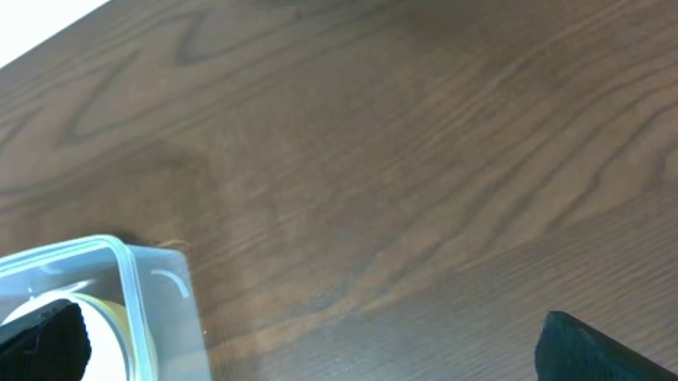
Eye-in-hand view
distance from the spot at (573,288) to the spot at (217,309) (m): 0.26
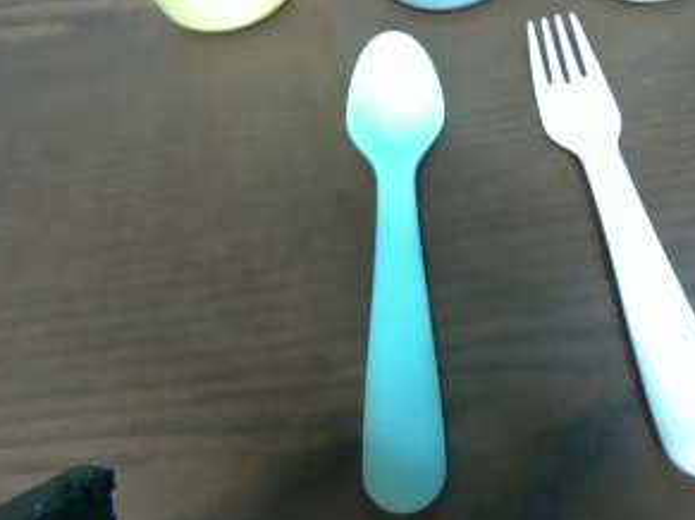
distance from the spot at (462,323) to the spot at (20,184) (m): 0.17
